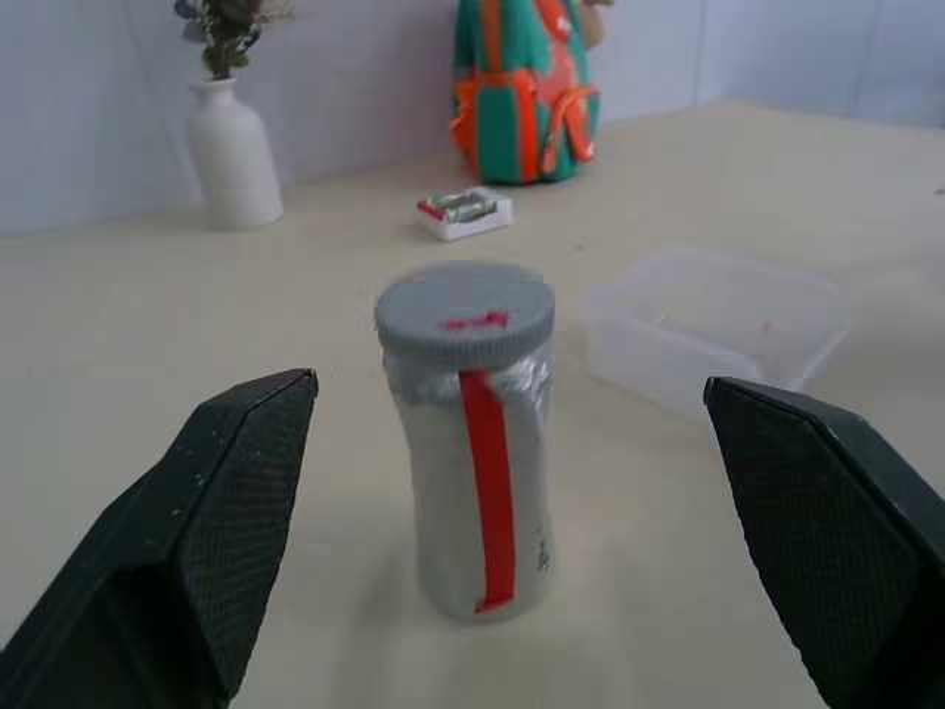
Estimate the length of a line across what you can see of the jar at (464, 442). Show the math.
Physical size ≈ 12.5 cm
Edge pixels: (464, 262), (464, 621)
Size in pixels = 621 - 262 = 359 px
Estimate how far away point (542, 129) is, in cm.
61.9
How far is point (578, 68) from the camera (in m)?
0.611
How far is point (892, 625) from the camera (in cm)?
6.1
